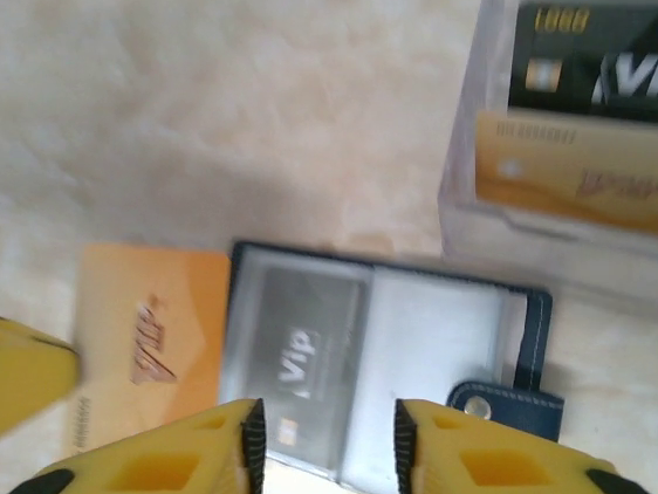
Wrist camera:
What's the distance to the black Vip card at <609, 73> from the camera position?
A) 3.6 inches
B) 6.0 inches
B
Let me know the depth of pixel <463, 286>.
A) 3.5 inches
B) 7.6 inches
C) 5.2 inches
B
Measured from the camera, is the gold card at <590, 178> farther than the holder at <445, 359>?
A) Yes
B) No
B
